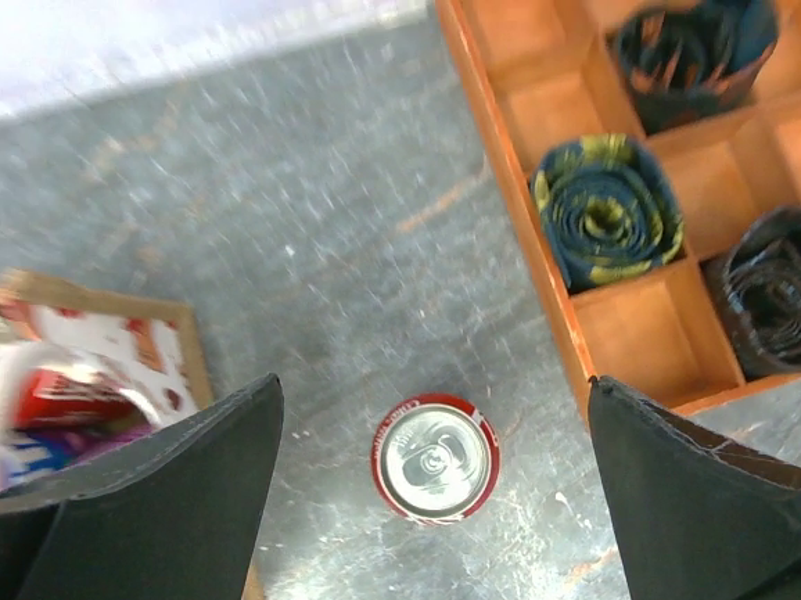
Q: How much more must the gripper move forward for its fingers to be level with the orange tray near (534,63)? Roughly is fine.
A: 12 inches
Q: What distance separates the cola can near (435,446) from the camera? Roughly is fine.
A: 10 inches
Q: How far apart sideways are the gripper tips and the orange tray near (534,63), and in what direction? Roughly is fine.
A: Right: 3 inches
